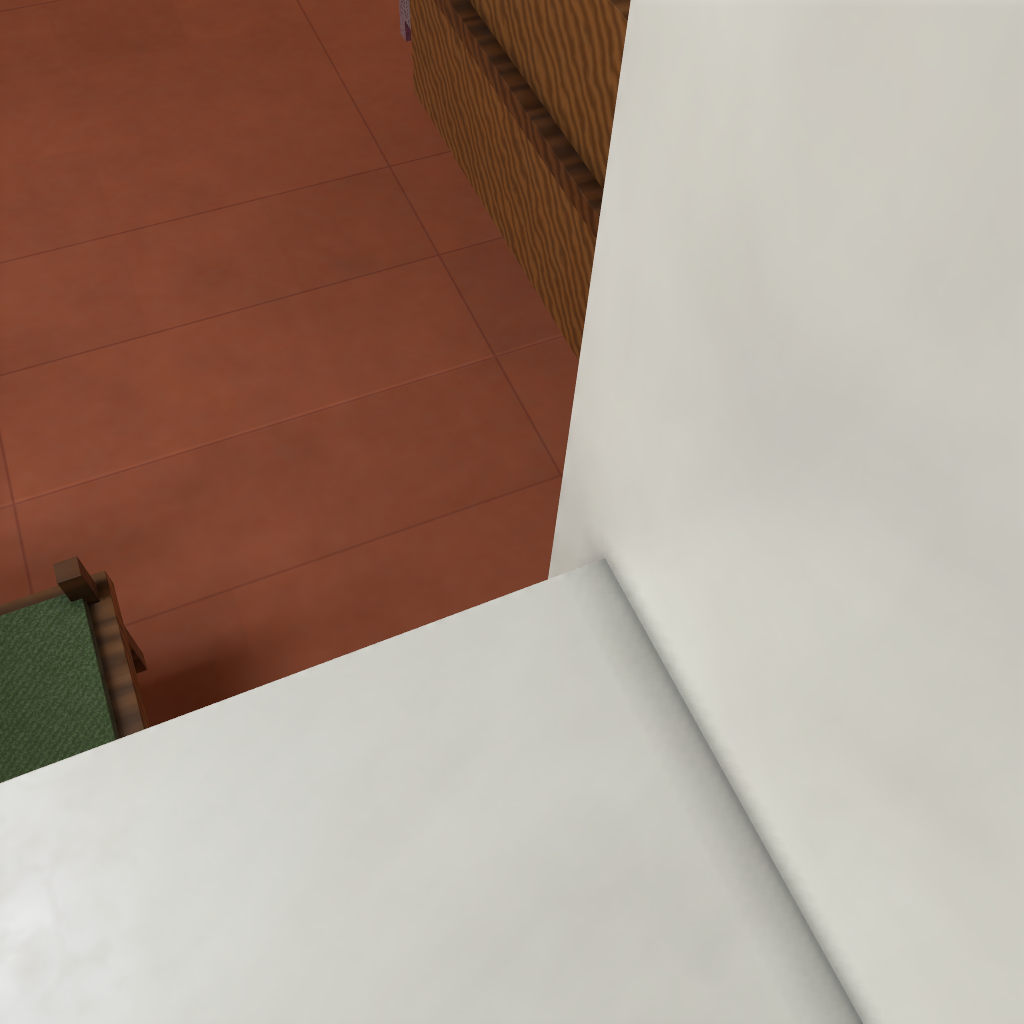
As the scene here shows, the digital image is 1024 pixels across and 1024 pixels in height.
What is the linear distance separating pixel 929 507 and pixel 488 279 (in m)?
2.49

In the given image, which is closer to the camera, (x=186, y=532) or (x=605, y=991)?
(x=605, y=991)

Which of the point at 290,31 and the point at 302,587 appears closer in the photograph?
the point at 302,587

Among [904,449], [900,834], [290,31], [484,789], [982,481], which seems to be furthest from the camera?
[290,31]

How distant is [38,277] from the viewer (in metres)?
2.76

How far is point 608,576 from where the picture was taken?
85.5 cm

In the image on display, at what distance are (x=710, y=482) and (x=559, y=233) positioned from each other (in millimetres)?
1498

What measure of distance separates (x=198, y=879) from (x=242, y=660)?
150.2 cm

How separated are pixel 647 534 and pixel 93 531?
1916 mm

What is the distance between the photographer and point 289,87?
3.26 meters

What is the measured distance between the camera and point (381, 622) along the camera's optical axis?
2.23 meters

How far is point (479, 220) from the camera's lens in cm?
294.8

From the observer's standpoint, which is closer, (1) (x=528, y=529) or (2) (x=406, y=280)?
(1) (x=528, y=529)

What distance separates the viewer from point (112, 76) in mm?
3254

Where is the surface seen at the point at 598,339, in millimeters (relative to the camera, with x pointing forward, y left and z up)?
(717, -63, 126)

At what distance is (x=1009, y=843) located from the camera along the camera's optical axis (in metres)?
0.46

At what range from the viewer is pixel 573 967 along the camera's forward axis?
687mm

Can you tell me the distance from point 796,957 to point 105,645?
130.0 centimetres

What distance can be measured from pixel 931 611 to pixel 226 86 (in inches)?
131.90

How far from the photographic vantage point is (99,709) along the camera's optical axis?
1556mm

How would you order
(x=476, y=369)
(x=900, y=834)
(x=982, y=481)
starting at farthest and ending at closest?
(x=476, y=369) → (x=900, y=834) → (x=982, y=481)

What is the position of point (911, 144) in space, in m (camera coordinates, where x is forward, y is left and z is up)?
(0.370, -0.151, 0.139)

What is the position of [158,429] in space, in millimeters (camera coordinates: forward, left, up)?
(2490, 897, 209)
